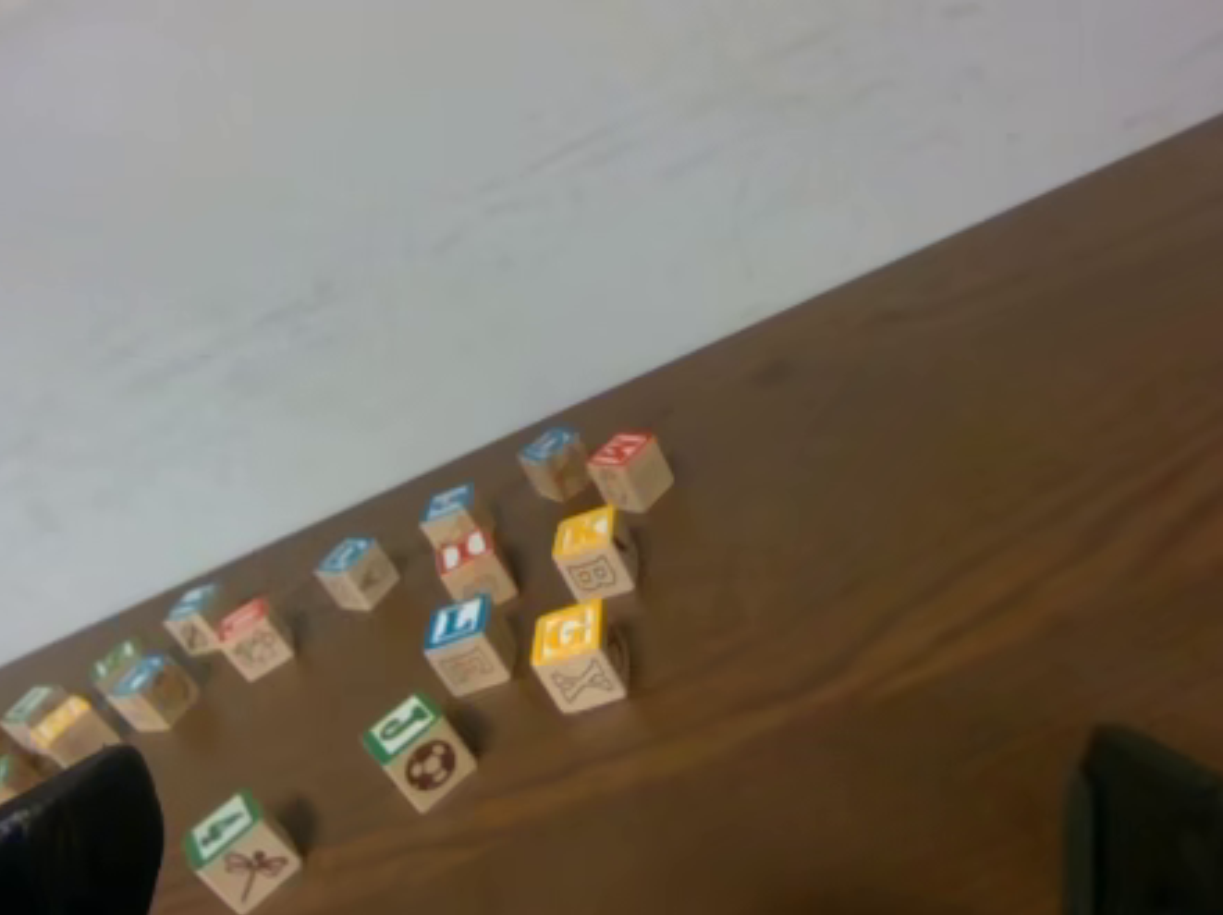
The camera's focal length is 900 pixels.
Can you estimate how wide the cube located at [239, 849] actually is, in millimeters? Just about 32 mm.
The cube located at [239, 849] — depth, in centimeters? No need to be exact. 35 cm or so.
